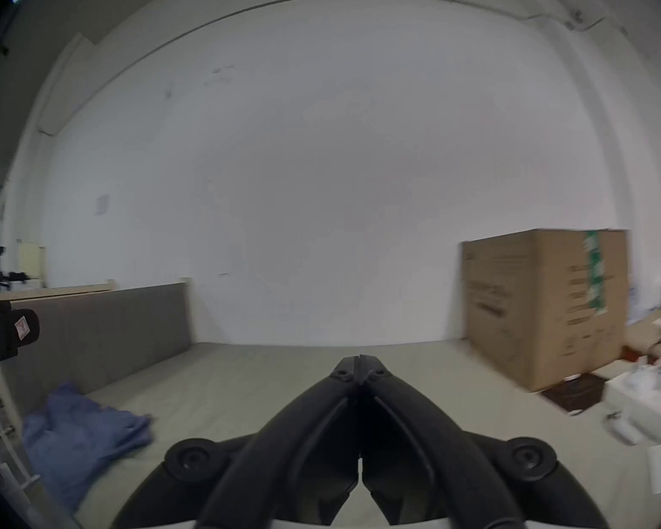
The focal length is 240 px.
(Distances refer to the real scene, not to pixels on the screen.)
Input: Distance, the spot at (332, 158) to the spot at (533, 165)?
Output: The distance is about 116.9 centimetres.
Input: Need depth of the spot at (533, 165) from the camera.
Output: Roughly 97.7 centimetres.
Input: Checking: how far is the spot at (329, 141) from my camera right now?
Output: 117.8 centimetres, roughly.
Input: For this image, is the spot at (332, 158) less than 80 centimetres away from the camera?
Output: no
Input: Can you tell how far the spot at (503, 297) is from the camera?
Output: Somewhere near 73.6 centimetres.
